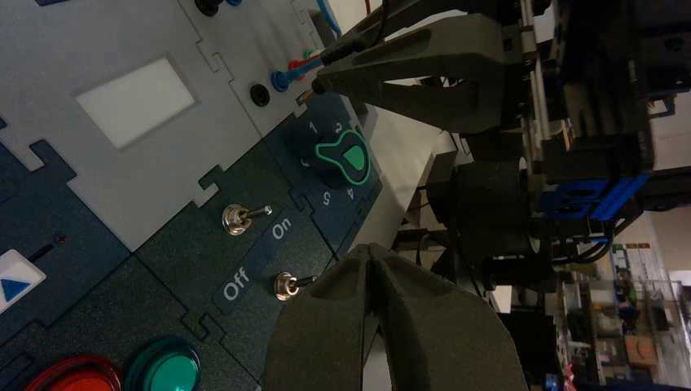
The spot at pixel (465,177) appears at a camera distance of 44.2 centimetres.
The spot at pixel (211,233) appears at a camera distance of 18.1 centimetres.
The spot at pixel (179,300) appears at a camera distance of 16.4 centimetres.
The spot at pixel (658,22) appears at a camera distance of 11.9 centimetres.
